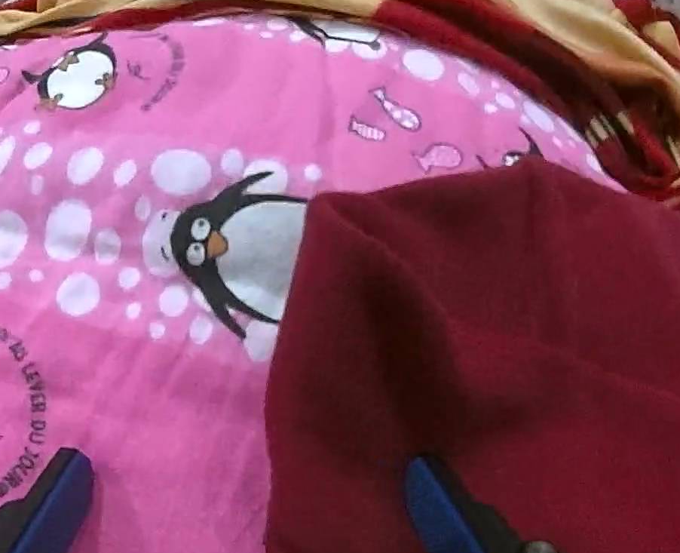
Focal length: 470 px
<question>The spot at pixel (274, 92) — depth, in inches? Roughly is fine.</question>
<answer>Its depth is about 6in.</answer>
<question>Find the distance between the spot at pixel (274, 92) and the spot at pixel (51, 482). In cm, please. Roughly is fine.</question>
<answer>Approximately 14cm.</answer>
